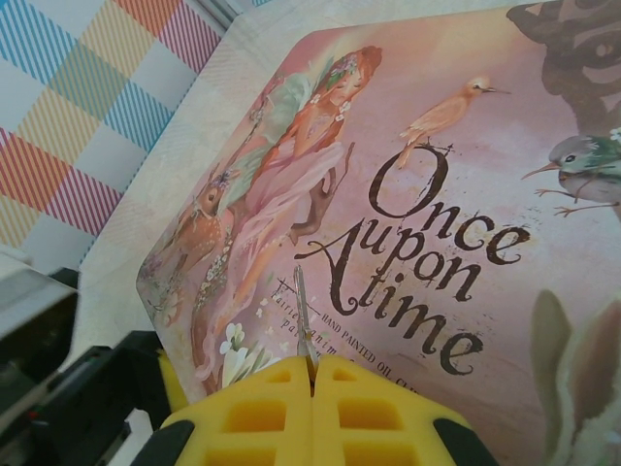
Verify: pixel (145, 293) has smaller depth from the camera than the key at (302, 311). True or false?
False
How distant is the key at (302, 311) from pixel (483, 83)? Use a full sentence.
The real-world distance between pixel (483, 83) and the key at (302, 311) is approximately 9.3 cm.
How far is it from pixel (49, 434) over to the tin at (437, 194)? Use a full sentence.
Measured point to point, pixel (49, 434) and the tin at (437, 194) are 18.0 cm apart.
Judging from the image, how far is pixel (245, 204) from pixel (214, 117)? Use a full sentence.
Pixel (214, 117) lies at a distance from pixel (245, 204) of about 36.8 cm.
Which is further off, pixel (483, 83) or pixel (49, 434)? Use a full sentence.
As for pixel (483, 83) and pixel (49, 434), the farther away is pixel (49, 434).
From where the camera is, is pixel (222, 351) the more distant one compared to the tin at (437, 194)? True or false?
True
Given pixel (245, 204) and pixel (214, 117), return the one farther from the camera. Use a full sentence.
Between pixel (245, 204) and pixel (214, 117), the more distant from the lens is pixel (214, 117).
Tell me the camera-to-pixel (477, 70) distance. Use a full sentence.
Pixel (477, 70) lies at roughly 12.4 cm from the camera.
